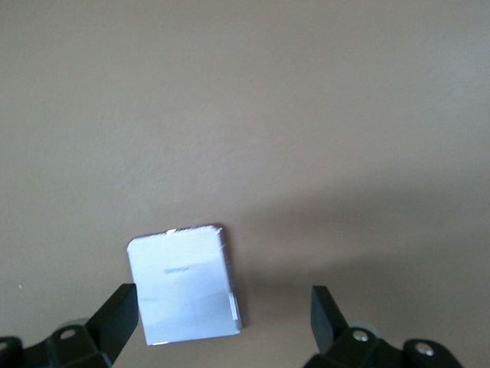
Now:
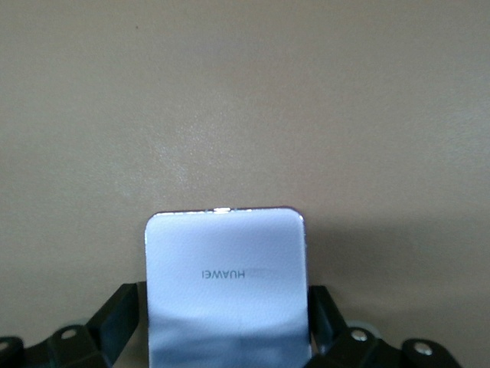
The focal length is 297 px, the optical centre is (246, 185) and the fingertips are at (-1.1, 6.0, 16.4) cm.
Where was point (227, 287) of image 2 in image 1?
[179, 277]
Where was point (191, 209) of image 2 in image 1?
[153, 233]
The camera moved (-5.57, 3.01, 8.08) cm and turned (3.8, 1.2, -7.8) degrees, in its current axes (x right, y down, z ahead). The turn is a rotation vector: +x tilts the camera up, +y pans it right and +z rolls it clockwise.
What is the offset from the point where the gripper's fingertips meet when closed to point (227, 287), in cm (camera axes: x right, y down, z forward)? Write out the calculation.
Same point in image 1: (179, 277)
Lens distortion: small
Without the rotation = (179, 277) rotated by (-3.8, -1.2, 7.8) degrees = (157, 289)
Shift in x = 157 - 227 = -70 px
Pixels from centre = 157 - 246 = -89 px
Depth = (focal length · move right - pixels from centre · move ahead) / shift = (297 · (-5.57) - (-89) · 8.08) / (-70) = (-1654.29 - (-719.12)) / (-70) = -935.17 / (-70) = 13.4 cm
Right of the camera = (x - centre x) · depth / focal length = (227 - 246) · 13.4 / 297 = -0.9 cm
Down from the camera = (y - centre y) · depth / focal length = (287 - 185) · 13.4 / 297 = 4.6 cm
From the fingertips = (right, down, depth) - fingertips = (-0.9, 4.6, 13.4) - (-1.1, 6.0, 16.4) = (0.2, -1.4, -3.0) cm
Between the fingers? maybe
